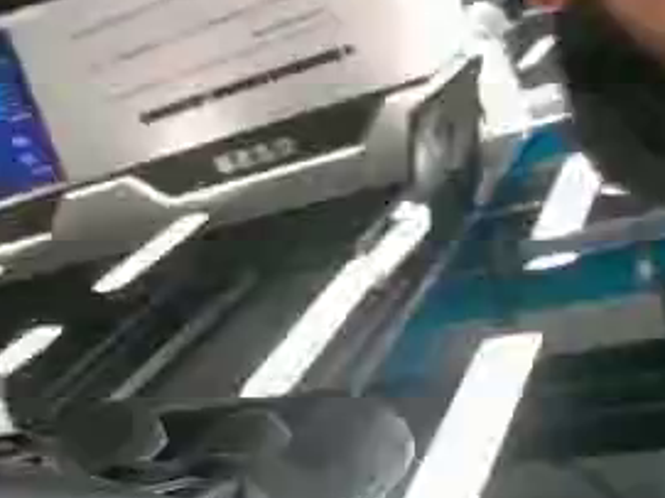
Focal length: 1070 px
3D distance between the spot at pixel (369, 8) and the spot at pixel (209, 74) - 1.0 m
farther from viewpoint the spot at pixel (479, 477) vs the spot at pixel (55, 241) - the spot at pixel (55, 241)
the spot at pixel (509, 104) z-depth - 6.1 m
